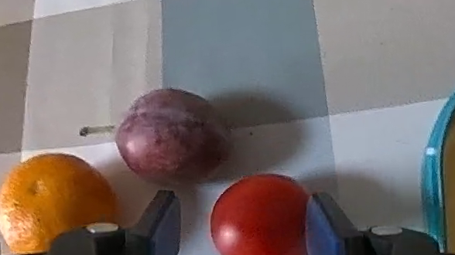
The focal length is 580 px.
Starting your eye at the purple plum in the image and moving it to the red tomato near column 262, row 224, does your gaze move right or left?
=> Right
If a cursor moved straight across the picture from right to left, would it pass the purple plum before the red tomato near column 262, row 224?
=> No
